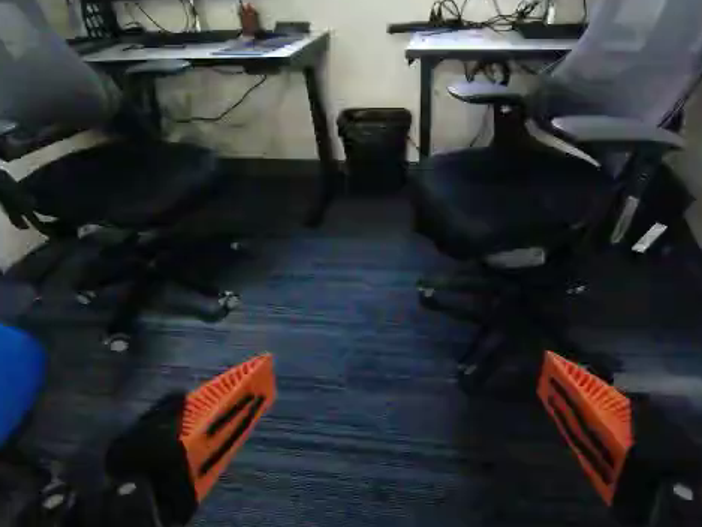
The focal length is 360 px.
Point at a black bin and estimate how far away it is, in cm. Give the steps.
Location: (374, 135)
Opposite edges: (374, 108), (374, 193)
Size in the image = 193 - 108 = 85 px
Actual size: about 43.0 cm
Distance from the camera = focal length * actual size / size in the image = 360 * 43.0 / 85 = 182.1 cm
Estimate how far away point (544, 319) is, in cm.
119.8
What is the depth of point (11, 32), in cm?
95.6
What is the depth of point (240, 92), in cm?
194.2
